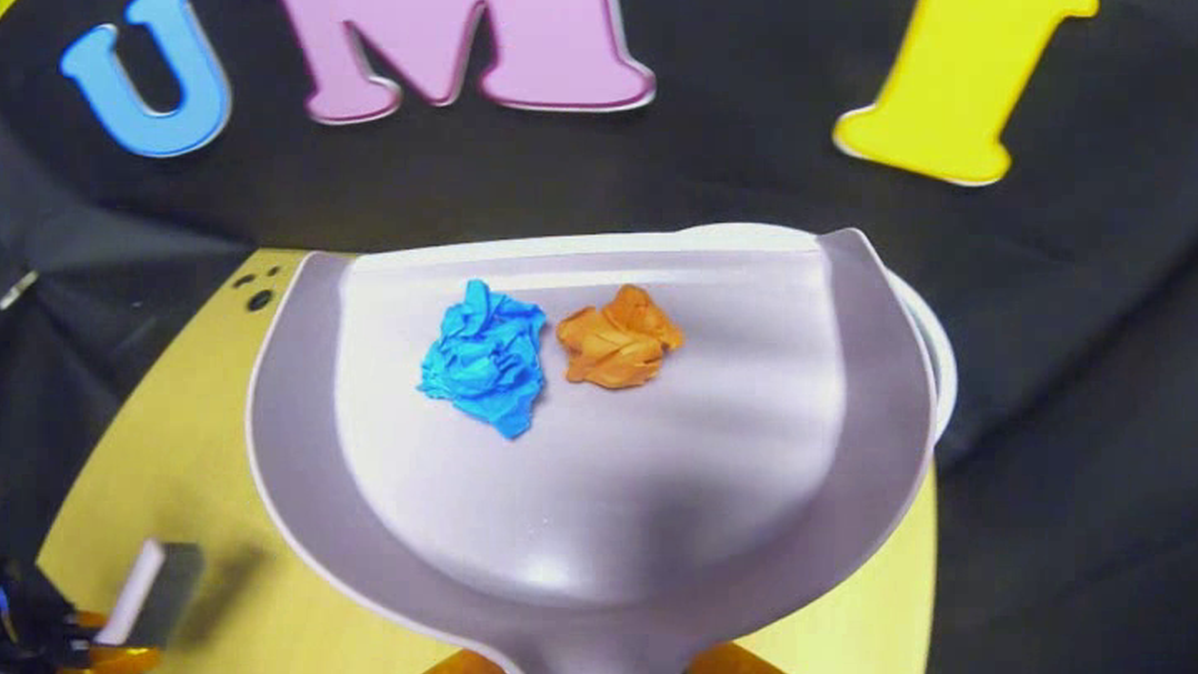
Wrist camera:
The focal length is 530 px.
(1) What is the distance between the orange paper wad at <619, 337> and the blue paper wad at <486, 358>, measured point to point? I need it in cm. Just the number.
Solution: 4.5
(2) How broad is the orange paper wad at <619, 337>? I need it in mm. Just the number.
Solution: 42
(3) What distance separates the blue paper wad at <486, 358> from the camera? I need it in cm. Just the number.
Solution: 17.5
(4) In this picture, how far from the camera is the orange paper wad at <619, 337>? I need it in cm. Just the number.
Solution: 17.8
